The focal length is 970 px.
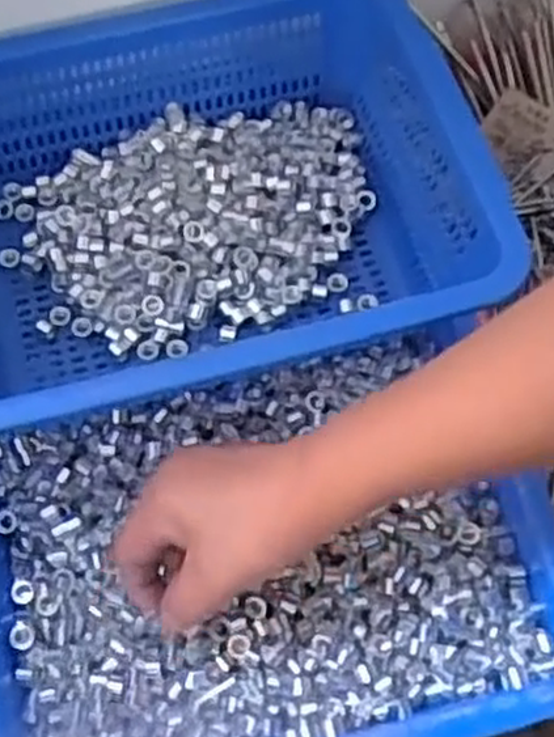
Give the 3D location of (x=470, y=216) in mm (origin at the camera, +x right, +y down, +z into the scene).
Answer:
(102, -81, 516)

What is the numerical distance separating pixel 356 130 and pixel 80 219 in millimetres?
183

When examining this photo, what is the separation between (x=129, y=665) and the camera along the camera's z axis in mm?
527

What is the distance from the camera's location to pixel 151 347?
1.819ft

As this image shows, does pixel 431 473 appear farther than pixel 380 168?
No

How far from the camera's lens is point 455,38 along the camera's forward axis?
67.6 centimetres

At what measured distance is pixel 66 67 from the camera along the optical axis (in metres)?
0.55

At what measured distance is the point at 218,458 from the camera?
456mm

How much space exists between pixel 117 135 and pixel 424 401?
0.981 ft

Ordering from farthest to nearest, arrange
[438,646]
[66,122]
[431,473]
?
[66,122] > [438,646] > [431,473]

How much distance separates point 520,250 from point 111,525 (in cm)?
26.3

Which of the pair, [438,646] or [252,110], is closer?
[438,646]

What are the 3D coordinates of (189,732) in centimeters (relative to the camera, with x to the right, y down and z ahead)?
(-4.5, 18.5, 51.0)

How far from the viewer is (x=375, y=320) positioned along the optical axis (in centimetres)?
47.0

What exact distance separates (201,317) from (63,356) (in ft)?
0.27

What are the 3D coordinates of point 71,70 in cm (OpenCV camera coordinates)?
(-12.1, -17.6, 55.7)

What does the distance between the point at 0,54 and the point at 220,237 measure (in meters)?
0.16

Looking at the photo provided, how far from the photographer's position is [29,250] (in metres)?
0.58

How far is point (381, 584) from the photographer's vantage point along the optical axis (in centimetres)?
52.6

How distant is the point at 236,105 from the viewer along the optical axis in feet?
2.00

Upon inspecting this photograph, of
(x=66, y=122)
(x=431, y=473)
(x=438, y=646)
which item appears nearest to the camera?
(x=431, y=473)

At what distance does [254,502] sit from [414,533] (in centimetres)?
12.5

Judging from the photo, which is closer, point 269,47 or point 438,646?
point 438,646
